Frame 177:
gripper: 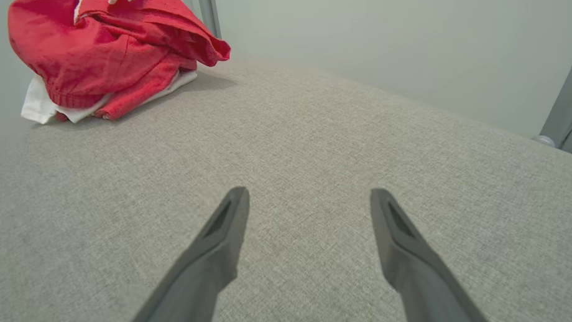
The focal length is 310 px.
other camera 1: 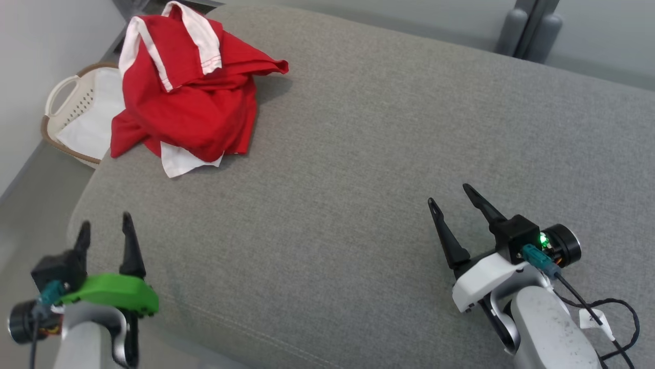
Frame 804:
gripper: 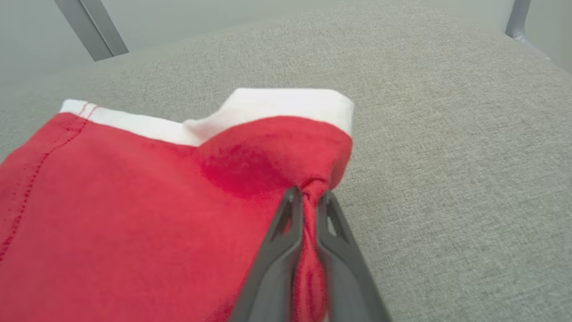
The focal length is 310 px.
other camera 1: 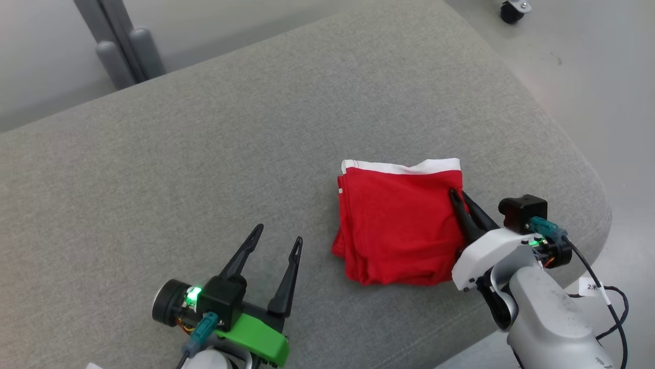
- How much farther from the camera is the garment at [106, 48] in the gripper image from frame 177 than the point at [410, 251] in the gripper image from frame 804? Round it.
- 16 cm
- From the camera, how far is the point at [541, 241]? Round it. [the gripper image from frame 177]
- 17 cm
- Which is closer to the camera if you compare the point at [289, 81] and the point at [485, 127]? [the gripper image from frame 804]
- the point at [485, 127]
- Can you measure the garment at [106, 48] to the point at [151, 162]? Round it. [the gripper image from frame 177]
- 14 cm
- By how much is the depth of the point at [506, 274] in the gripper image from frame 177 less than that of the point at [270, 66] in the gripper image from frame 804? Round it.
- 13 cm
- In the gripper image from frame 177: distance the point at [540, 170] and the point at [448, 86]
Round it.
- 40 cm
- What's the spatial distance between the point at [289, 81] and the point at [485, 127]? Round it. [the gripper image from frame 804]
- 15 cm
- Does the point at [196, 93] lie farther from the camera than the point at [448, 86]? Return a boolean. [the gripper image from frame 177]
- false
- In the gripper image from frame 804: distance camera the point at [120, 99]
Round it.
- 28 cm
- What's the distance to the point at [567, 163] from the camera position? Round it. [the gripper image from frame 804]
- 16 cm
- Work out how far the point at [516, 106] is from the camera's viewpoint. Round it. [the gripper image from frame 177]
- 51 cm
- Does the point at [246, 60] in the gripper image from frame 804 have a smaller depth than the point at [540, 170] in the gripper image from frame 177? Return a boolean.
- false
